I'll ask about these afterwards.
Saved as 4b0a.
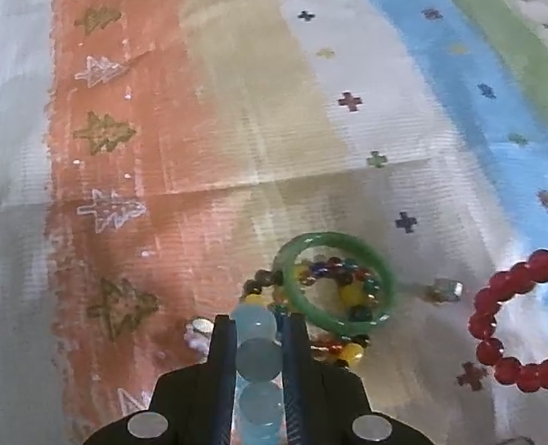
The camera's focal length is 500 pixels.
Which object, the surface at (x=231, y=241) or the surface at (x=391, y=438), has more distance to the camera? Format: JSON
{"estimate": "surface at (x=231, y=241)"}
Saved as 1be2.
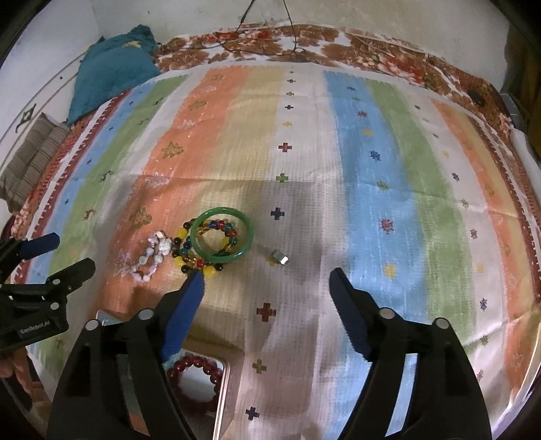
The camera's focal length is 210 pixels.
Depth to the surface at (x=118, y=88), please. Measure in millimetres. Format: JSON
{"estimate_mm": 461}
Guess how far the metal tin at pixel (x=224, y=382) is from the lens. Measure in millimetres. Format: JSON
{"estimate_mm": 115}
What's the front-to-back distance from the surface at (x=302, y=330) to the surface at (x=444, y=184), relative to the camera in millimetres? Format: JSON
{"estimate_mm": 76}
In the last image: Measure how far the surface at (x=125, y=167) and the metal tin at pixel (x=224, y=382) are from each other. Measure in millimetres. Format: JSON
{"estimate_mm": 369}
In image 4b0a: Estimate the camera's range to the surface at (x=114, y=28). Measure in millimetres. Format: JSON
{"estimate_mm": 398}
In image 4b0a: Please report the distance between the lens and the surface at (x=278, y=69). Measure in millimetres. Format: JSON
{"estimate_mm": 400}
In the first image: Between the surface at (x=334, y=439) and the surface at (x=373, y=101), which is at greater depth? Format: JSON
{"estimate": "surface at (x=373, y=101)"}
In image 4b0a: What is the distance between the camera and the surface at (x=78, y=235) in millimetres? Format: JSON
{"estimate_mm": 292}
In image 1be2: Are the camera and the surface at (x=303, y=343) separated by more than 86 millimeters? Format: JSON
{"estimate": true}
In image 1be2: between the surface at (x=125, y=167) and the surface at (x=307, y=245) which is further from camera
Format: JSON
{"estimate": "surface at (x=125, y=167)"}
